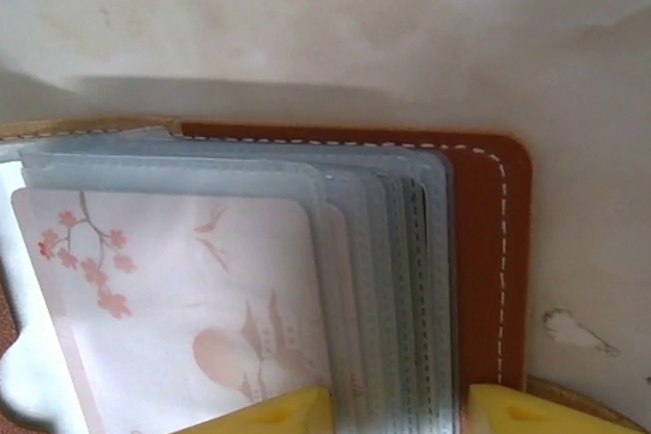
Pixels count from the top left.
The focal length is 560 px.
If we cropped this photo down to only its right half, would the wallet still be in it? Return JSON. -> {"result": "yes"}
After rotating the image 360 degrees, is the pale credit card at 185,296 on the left or right of the wallet? Return JSON. -> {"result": "left"}
Could the gripper sweep through the whole right half of the photo and hit the pale credit card at 185,296? Return JSON. -> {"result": "no"}
